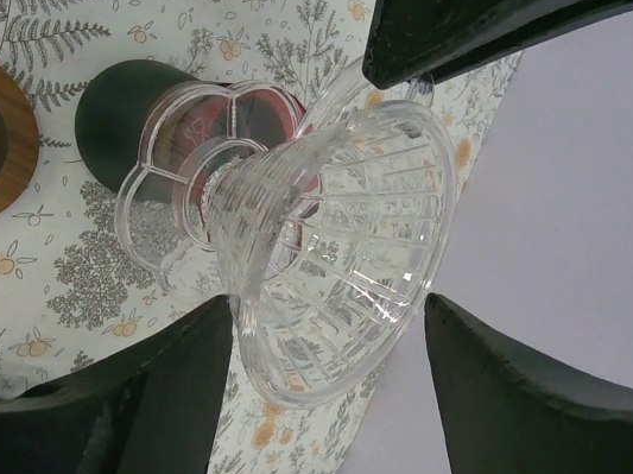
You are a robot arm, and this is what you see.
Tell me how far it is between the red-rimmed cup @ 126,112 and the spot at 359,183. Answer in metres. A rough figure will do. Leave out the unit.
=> 0.15
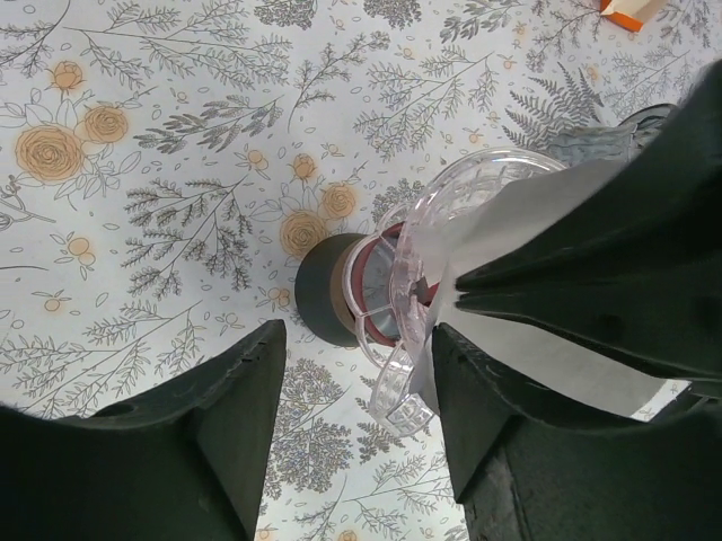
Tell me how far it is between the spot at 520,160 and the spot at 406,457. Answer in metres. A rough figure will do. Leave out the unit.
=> 0.29
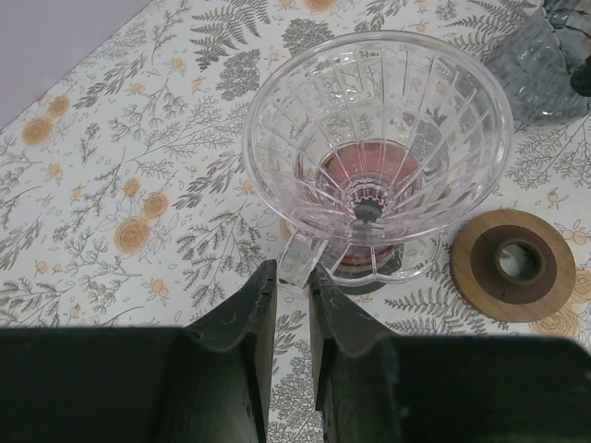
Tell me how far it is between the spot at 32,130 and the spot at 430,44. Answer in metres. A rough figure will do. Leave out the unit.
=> 0.49
